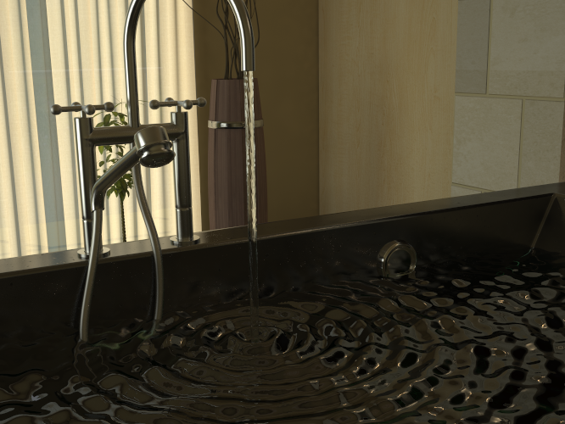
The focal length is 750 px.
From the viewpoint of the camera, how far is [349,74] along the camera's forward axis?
3.67 m

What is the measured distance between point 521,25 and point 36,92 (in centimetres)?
200

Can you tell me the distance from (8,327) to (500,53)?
1.78 meters

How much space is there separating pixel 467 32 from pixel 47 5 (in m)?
1.76

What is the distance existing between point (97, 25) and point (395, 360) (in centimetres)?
263

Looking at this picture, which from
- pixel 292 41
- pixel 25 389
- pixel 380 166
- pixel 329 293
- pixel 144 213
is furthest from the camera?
pixel 292 41

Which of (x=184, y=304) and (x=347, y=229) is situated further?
(x=347, y=229)

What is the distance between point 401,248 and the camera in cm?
150

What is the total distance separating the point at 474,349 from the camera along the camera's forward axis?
3.62 ft

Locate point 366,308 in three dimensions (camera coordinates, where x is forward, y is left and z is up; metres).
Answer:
(1.29, -0.14, -0.17)

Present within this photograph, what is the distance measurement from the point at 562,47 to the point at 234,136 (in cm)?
122

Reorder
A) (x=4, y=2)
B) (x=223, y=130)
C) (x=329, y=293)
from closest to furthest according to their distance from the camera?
(x=329, y=293) → (x=223, y=130) → (x=4, y=2)

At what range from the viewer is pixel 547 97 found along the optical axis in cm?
223

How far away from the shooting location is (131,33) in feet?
3.96

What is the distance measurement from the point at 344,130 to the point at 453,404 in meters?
2.89

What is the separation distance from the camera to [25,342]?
1172 millimetres

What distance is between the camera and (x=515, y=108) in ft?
7.70

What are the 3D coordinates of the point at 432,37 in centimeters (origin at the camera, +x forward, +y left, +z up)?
(313, -62, 72)

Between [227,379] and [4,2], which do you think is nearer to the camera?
[227,379]

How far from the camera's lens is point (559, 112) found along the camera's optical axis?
2.20m

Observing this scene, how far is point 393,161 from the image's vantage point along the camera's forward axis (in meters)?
3.45

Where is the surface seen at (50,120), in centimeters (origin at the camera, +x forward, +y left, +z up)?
(325, 100, 39)

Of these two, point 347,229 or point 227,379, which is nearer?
point 227,379
